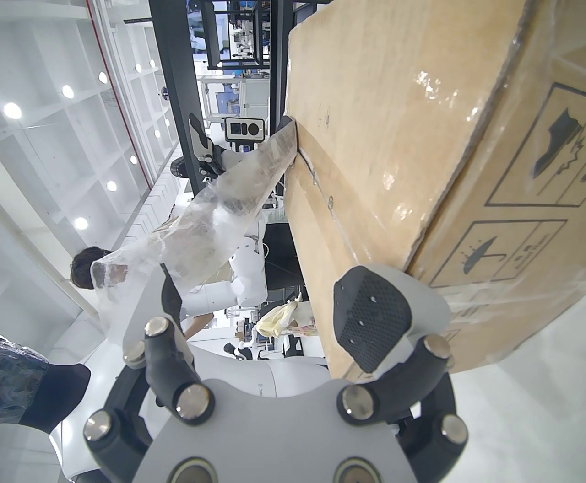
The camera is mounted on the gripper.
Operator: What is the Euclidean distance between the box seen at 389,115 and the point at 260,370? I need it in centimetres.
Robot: 59.9 cm
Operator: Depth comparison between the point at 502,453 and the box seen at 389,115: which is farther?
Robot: The point at 502,453
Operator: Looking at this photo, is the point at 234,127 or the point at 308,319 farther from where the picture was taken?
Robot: The point at 308,319
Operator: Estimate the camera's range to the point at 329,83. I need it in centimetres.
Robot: 15.3 cm
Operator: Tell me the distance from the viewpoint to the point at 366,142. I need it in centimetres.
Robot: 11.5 cm
